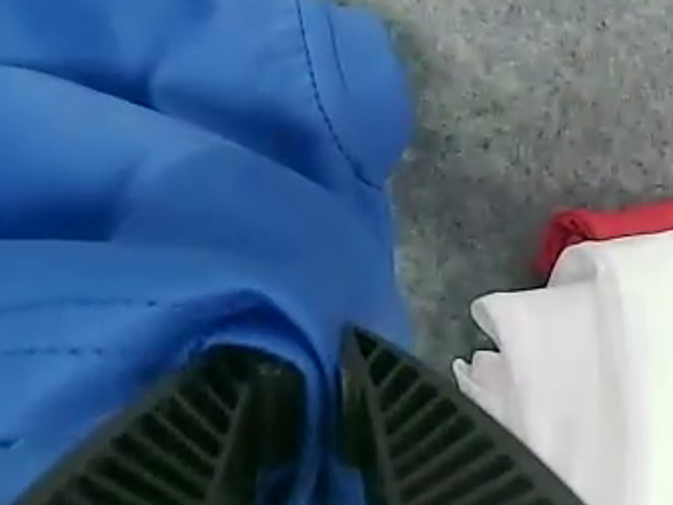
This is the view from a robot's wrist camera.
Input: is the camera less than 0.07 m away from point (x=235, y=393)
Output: No
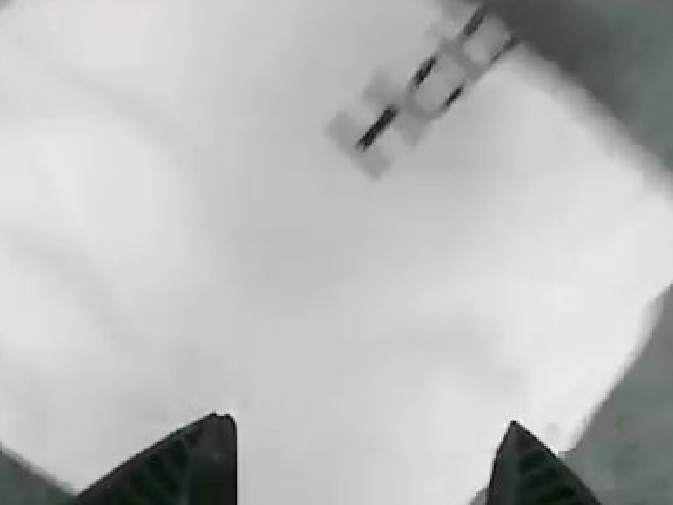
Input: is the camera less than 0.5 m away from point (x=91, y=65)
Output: Yes
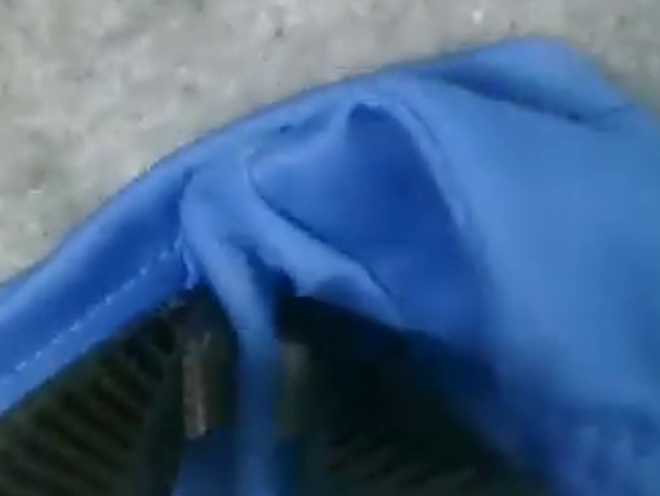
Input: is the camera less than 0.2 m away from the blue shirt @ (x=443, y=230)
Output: Yes
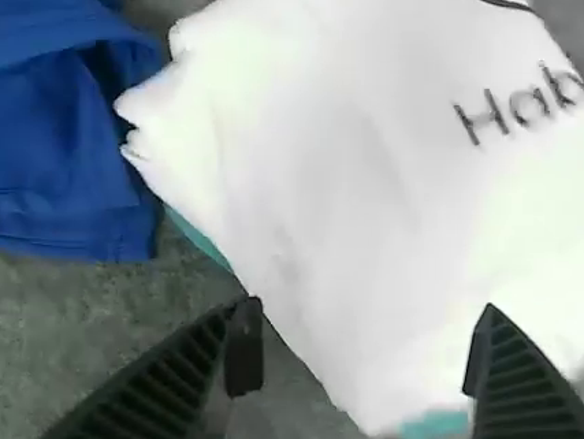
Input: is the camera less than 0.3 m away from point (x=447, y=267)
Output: Yes
